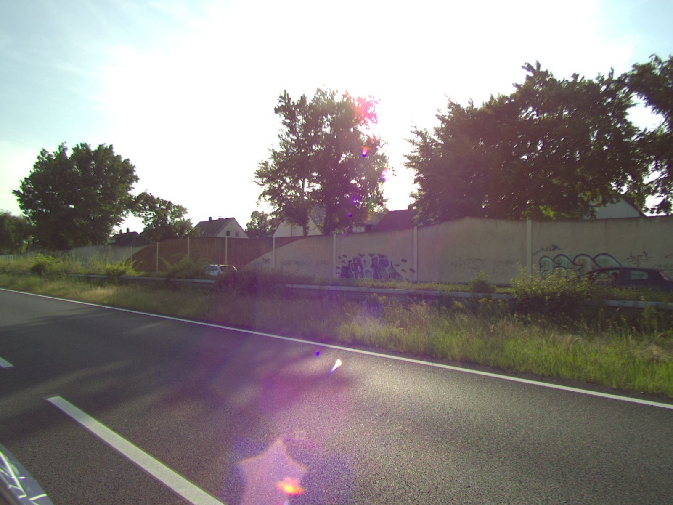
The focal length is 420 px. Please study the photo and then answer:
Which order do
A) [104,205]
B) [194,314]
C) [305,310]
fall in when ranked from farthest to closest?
[104,205]
[194,314]
[305,310]

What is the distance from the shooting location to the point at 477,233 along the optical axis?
21.1 meters

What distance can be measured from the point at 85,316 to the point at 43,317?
1214mm

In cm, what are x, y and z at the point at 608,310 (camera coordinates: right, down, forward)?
(450, 93, 693)

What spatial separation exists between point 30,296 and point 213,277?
31.3 ft

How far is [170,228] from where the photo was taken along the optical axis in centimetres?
4742

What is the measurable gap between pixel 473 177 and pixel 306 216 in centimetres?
1556

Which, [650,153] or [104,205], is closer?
[650,153]

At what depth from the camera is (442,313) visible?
28.2 feet

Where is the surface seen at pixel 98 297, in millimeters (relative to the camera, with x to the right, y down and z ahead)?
(-9157, 1665, 16152)

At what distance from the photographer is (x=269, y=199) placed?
33733 millimetres

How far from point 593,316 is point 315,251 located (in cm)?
2209

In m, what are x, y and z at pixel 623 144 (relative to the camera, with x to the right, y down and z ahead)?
(14.29, -5.20, 20.83)

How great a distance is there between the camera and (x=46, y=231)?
70646mm

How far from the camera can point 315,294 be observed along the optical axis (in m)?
11.4

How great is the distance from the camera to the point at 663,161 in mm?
20863

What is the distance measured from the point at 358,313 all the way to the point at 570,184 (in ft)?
65.9

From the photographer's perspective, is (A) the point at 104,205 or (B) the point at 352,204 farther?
(A) the point at 104,205

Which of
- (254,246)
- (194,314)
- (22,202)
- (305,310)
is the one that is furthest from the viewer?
(22,202)

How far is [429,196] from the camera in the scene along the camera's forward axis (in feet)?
78.1

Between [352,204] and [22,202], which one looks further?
[22,202]

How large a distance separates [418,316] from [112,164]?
234 feet

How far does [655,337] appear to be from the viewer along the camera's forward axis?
19.5 feet
